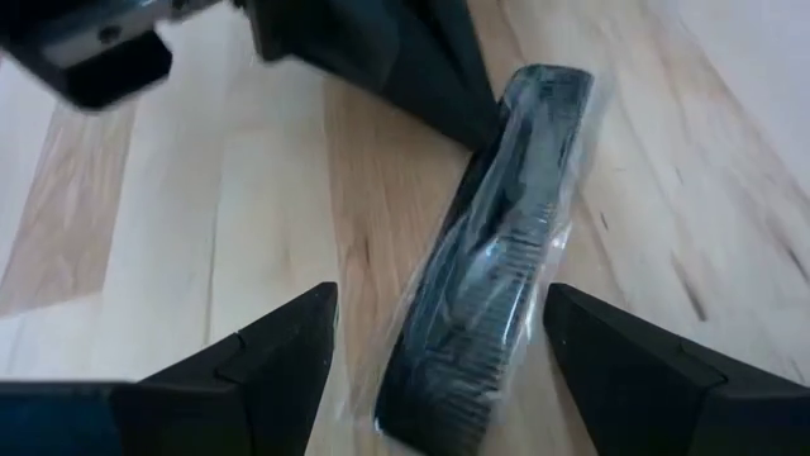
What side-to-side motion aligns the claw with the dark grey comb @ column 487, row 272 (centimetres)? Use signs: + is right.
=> +1.3
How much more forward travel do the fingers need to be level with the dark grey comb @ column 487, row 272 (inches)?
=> 0.4
